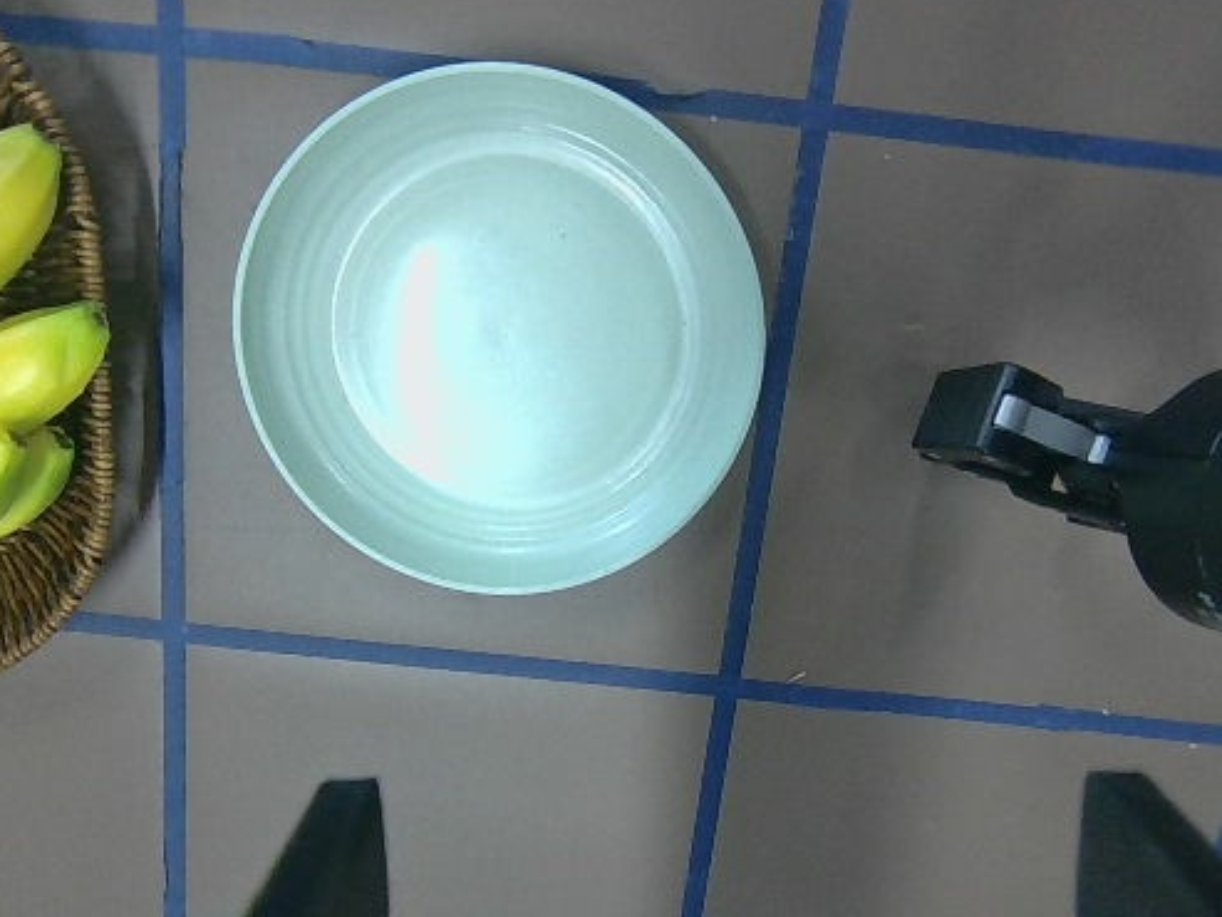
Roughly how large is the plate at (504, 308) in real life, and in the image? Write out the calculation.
Actual size: about 19.7 cm
Edges: (498, 63), (498, 593)
Size in pixels = 593 - 63 = 530 px
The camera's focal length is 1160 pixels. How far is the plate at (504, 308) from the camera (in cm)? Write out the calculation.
Depth = focal length * actual size / size in pixels = 1160 * 19.7 / 530 = 43.1 cm
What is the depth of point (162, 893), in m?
0.54
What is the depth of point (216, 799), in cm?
51.9
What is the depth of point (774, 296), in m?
0.45
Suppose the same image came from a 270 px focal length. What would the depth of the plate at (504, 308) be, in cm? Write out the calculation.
Depth = focal length * actual size / size in pixels = 270 * 19.7 / 530 = 10.0 cm
